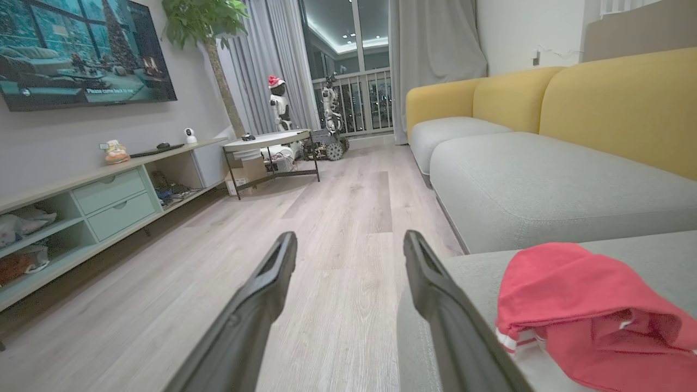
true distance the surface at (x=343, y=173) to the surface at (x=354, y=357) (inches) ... 75.5
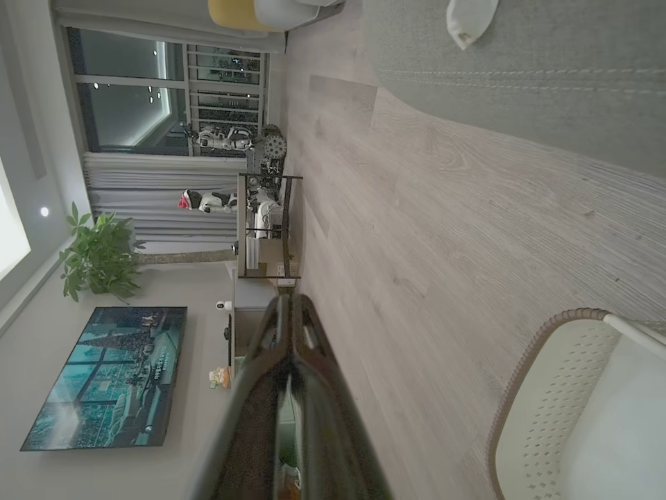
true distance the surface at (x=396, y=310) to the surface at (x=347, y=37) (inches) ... 45.3
